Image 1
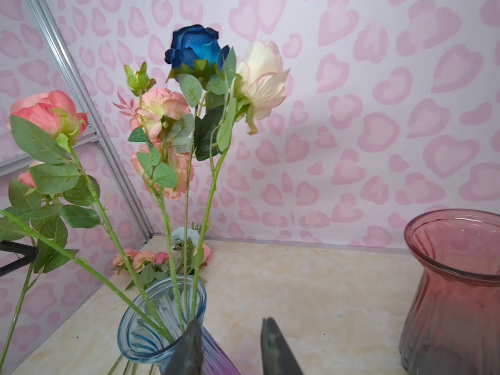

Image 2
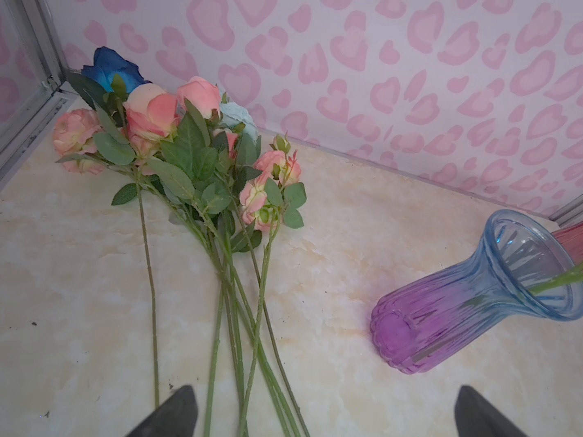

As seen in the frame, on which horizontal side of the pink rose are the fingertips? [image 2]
right
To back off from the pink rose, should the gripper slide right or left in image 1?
right
